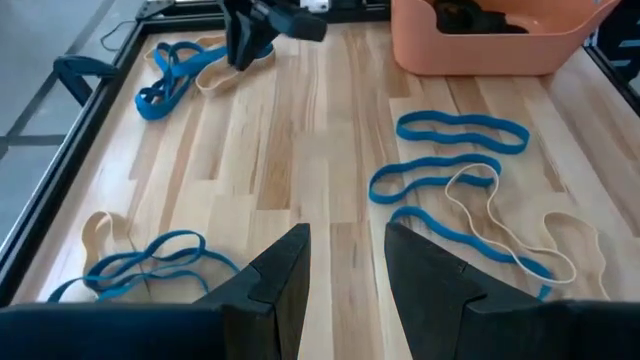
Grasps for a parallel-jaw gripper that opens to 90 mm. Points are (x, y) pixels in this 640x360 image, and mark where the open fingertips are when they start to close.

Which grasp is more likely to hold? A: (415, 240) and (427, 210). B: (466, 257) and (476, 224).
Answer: B

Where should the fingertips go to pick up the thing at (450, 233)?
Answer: [[465, 255], [476, 227]]

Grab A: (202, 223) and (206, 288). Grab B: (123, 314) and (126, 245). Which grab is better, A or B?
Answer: B

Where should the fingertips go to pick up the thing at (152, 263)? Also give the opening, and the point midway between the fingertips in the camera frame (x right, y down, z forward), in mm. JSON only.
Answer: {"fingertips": [[153, 299], [156, 234]], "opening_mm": 71, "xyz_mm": [-169, 83, 326]}

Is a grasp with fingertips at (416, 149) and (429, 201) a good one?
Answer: Yes

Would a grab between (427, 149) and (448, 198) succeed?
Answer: Yes

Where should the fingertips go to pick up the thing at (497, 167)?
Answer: [[420, 155], [437, 193]]

